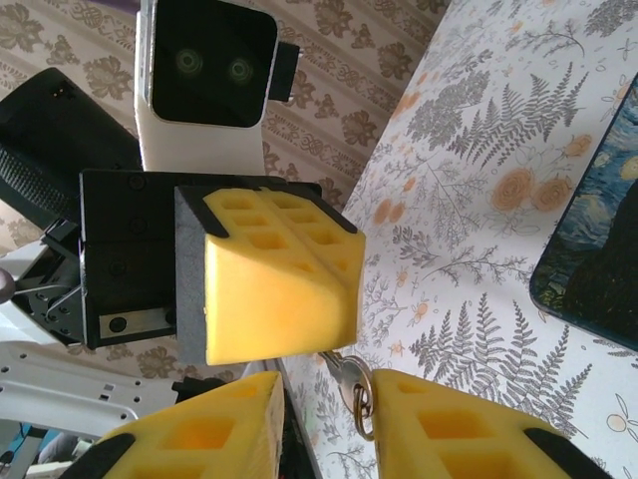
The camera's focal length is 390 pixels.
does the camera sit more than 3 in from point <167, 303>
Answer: yes
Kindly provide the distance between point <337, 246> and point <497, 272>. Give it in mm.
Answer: Approximately 229 mm.
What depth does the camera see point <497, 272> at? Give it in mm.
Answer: Roughly 297 mm.
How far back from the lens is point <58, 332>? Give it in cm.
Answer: Around 25.0 cm.
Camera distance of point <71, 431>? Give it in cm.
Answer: Close to 36.5 cm.
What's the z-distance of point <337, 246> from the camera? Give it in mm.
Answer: Its depth is about 110 mm.
